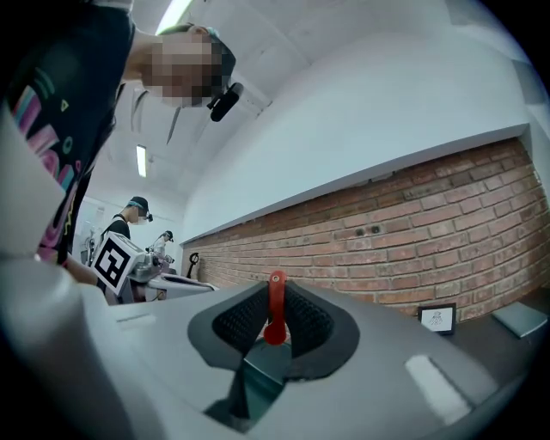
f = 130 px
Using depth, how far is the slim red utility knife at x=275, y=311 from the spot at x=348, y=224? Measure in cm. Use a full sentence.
distance from the slim red utility knife at x=275, y=311 to the spot at x=348, y=224 is roughly 57.7 centimeters

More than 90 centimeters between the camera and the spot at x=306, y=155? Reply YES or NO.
NO.

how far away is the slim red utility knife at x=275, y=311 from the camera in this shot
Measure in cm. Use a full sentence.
From the lens, the slim red utility knife at x=275, y=311 is about 9.8 centimeters away.

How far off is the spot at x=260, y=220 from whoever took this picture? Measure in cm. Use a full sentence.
Judging by eye, the spot at x=260, y=220 is 102.2 centimeters from the camera.

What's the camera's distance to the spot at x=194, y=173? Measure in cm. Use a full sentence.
Relative to the camera, the spot at x=194, y=173 sits at a depth of 289.8 centimeters.

